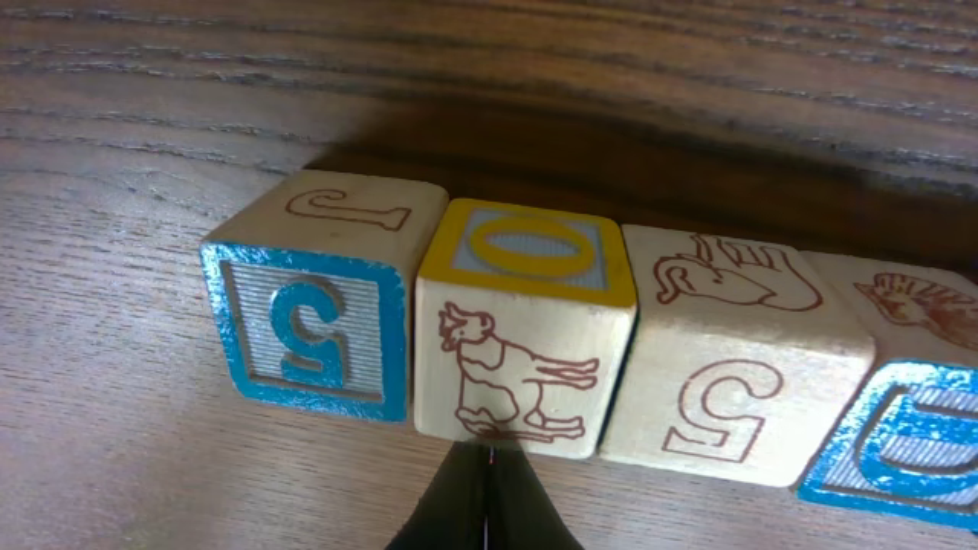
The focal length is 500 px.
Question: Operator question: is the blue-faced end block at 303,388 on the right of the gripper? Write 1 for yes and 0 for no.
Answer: 0

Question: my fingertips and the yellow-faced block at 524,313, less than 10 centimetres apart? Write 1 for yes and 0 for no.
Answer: 1

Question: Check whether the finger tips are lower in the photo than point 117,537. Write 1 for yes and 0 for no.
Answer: 0.

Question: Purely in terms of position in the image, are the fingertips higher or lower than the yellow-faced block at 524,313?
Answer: Lower.

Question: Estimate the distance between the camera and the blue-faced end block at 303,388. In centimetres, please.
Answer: 7.9 centimetres.

